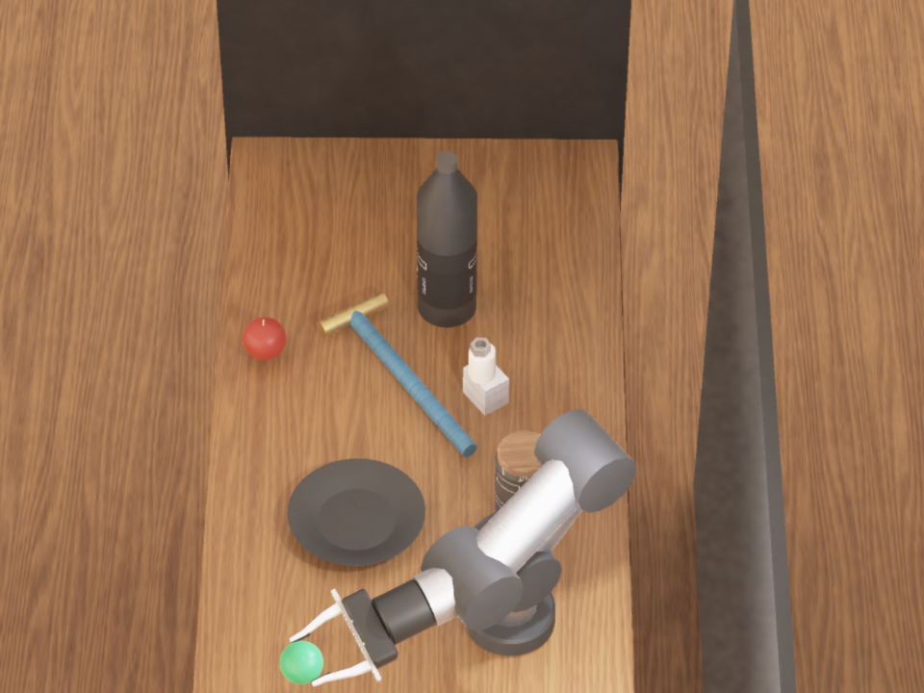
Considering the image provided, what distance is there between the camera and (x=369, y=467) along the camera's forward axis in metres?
4.975

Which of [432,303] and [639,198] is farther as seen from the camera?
[639,198]

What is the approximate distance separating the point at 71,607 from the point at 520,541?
152.6cm

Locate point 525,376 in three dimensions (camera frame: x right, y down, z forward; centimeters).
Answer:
(9.2, 4.4, 511.3)

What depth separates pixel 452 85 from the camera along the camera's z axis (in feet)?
17.564

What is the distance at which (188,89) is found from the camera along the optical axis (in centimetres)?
675.3

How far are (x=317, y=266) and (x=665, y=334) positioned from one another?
1230 millimetres

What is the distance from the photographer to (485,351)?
498.7cm

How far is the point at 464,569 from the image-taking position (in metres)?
4.568

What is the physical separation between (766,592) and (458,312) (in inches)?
31.48

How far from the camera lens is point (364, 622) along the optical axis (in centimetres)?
457.0

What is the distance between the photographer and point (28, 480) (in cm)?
610.3

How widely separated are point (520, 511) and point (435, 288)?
60.6cm

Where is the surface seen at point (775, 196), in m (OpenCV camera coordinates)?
(0.589, -0.281, 6.566)

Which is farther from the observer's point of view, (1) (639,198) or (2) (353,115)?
(1) (639,198)

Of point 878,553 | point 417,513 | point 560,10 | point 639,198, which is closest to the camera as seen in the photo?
point 417,513

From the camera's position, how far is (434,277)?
16.734 feet
